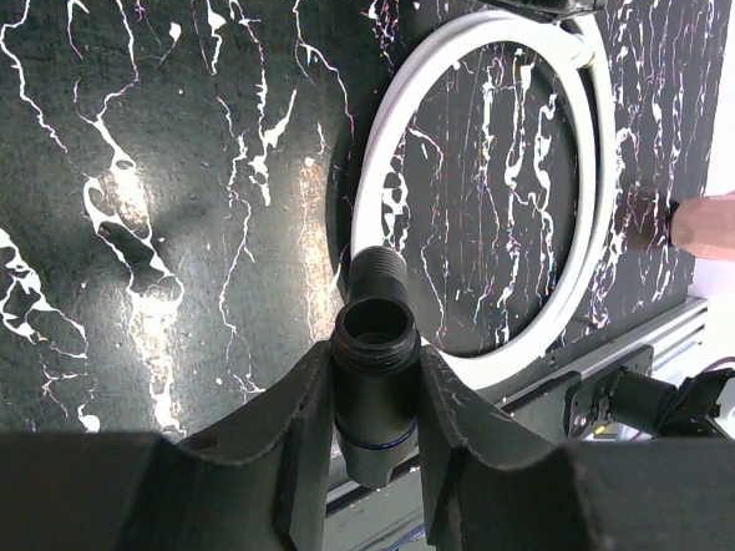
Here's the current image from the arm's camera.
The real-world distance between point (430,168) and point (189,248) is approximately 0.172 m.
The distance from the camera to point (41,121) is 0.203 m.
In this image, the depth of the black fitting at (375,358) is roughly 0.118 m.
